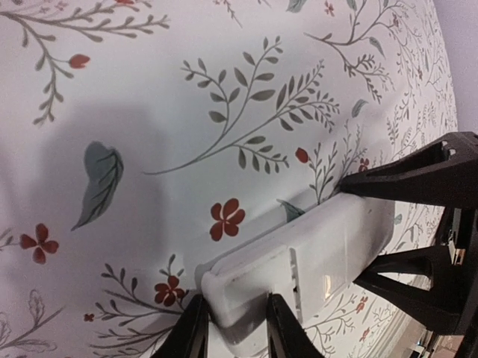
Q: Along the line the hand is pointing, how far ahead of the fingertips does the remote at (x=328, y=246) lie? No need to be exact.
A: Approx. 1 inch
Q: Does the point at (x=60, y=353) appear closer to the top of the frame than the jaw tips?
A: No
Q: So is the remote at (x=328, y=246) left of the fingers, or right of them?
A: Right
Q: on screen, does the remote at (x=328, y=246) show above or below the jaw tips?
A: Above
